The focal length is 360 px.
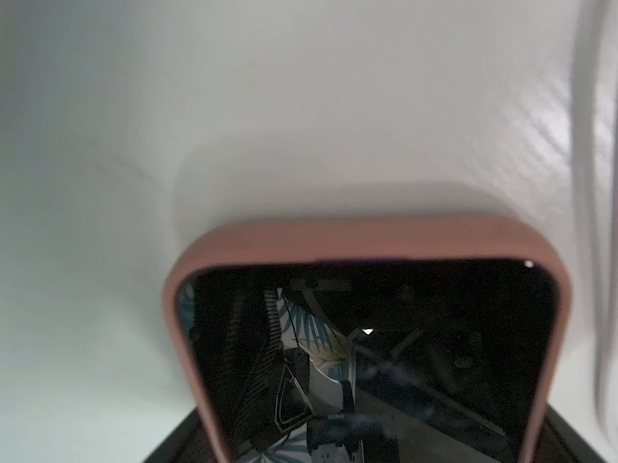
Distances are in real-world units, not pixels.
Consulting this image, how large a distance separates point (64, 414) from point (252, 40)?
111mm

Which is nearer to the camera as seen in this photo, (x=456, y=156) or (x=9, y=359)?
(x=456, y=156)

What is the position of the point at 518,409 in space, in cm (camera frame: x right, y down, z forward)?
(4.5, 3.5, 7.3)

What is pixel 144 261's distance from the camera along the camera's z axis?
8.8cm

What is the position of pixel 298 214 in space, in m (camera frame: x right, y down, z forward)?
(-0.002, -0.003, 0.075)

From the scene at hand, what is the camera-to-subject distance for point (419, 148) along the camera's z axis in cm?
6.4

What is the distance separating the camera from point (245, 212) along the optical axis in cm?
7.7

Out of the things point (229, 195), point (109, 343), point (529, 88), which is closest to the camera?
point (529, 88)

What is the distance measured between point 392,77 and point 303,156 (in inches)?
0.83

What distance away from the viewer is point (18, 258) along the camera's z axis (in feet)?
0.303

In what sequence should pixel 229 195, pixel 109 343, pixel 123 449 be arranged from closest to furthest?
pixel 229 195, pixel 109 343, pixel 123 449

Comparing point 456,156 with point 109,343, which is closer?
point 456,156

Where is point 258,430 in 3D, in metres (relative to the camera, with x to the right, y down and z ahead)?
(-0.010, 0.040, 0.086)

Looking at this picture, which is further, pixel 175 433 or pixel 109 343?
pixel 109 343

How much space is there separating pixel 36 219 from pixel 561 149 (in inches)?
4.12

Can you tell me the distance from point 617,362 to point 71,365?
139 millimetres

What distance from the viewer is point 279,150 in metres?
0.069

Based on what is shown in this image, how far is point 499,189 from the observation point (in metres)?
0.065

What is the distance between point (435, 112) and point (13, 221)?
0.088m

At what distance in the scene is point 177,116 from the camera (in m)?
0.069

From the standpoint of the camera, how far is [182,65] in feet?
0.209

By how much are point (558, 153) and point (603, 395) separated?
0.070 metres

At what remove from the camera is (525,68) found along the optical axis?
0.175 feet
